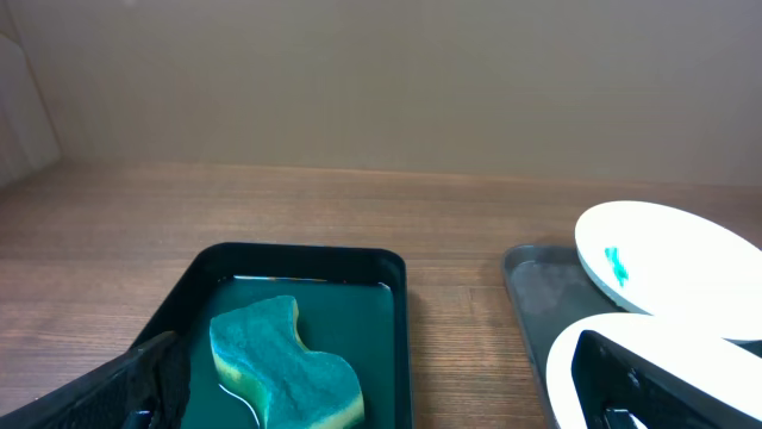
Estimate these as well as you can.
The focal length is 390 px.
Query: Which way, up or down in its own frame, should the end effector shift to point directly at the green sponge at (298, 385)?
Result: down
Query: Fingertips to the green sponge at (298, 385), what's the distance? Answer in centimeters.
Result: approximately 17.3 centimeters
